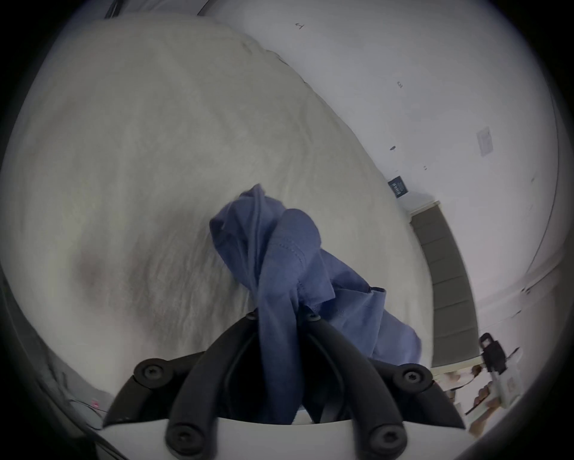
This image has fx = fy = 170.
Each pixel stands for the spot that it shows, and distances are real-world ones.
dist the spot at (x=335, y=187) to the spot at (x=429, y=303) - 88.6 centimetres
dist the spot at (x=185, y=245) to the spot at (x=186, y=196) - 3.8 centimetres
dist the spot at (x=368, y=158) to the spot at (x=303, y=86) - 53.5 centimetres
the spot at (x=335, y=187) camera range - 29.9 centimetres
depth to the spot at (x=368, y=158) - 85.7 centimetres
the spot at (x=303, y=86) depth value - 57.3 centimetres
